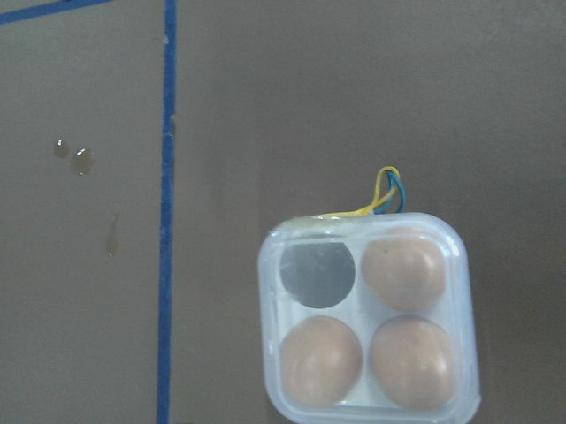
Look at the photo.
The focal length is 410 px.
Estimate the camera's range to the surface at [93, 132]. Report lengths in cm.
Approx. 31.8 cm
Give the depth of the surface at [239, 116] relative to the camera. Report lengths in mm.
Approx. 285 mm
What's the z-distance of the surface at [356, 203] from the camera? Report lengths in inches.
Approx. 10.2 in
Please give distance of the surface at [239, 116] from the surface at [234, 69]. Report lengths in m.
Approx. 0.034 m
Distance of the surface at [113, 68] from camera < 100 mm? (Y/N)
N
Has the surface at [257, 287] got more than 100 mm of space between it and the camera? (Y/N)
Y
